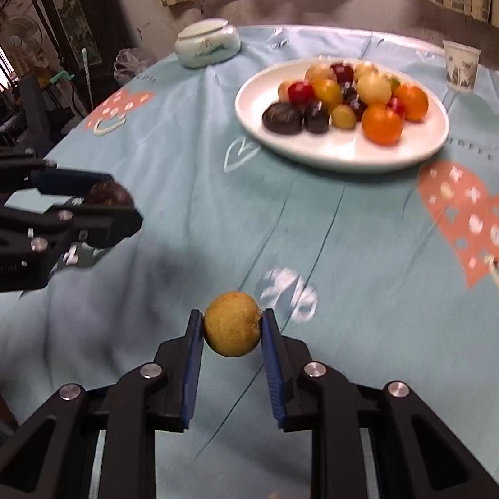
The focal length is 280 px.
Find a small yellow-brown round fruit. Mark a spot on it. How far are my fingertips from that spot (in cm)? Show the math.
Where the fingertips would meet: at (236, 324), depth ~ 12.9 cm
Small yellow-brown round fruit: at (233, 314), depth ~ 11.0 cm
Forward = object depth - fingertip depth = 11.0 - 12.9 = -1.9 cm
Right of the fingertips ~ -0.1 cm
Down from the fingertips ~ -0.9 cm
Distance = sqrt(forward**2 + right**2 + down**2) = sqrt((-1.9)**2 + (-0.1)**2 + (-0.9)**2) = 2.1 cm
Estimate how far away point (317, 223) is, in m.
0.219
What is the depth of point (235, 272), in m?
0.214
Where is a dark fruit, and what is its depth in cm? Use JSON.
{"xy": [283, 119], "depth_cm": 26.5}
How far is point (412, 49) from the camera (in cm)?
38.1
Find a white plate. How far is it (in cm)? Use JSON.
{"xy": [323, 156], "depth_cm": 21.3}
